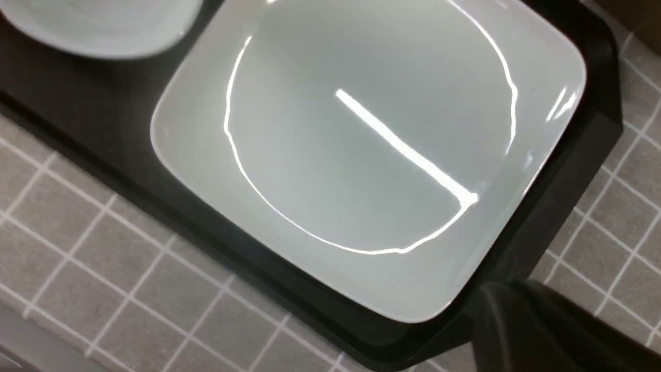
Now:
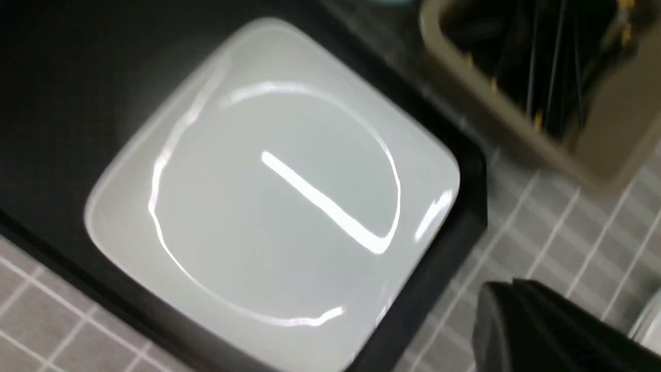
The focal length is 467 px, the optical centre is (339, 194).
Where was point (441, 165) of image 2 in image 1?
[563, 58]
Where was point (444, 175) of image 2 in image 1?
[566, 70]
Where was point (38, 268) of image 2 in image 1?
[113, 198]
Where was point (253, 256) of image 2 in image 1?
[338, 177]
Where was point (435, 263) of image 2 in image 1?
[558, 178]
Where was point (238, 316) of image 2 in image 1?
[326, 245]
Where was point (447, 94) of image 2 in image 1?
out of view
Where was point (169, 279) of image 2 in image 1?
[248, 204]
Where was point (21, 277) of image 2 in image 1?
[97, 207]
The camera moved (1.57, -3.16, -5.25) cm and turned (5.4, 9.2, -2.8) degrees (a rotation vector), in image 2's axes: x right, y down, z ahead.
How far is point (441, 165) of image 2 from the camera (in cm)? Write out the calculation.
In image 1: (563, 58)
Lens distortion: small
Without the rotation = (563, 58) rotated by (-5.4, -9.2, 2.8) degrees = (478, 120)
Parallax in y = 120 - 165 = -45 px
Pixels from centre = 120 - 194 = -74 px
Depth = (focal length * move down - pixels from centre * move ahead) / parallax = (467 * (-3.16) - (-74) * (-5.25)) / (-45) = (-1475.72 - 388.5) / (-45) = -1864.22 / (-45) = 41.4 cm
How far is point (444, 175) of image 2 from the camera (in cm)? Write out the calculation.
In image 1: (566, 70)
Lens distortion: small
Without the rotation = (566, 70) rotated by (-5.4, -9.2, 2.8) degrees = (480, 131)
Parallax in y = 131 - 175 = -44 px
Pixels from centre = 131 - 194 = -63 px
Depth = (focal length * move down - pixels from centre * move ahead) / parallax = (467 * (-3.16) - (-63) * (-5.25)) / (-44) = (-1475.72 - 330.75) / (-44) = -1806.47 / (-44) = 41.1 cm
